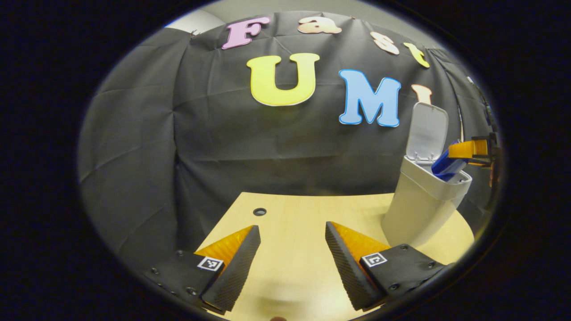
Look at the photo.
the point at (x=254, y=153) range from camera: 28.0 inches.
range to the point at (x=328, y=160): 27.1 inches.
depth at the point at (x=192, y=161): 29.8 inches.
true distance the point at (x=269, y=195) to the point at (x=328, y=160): 14.3 inches.
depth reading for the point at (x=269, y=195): 28.4 inches.
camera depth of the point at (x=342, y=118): 24.3 inches.
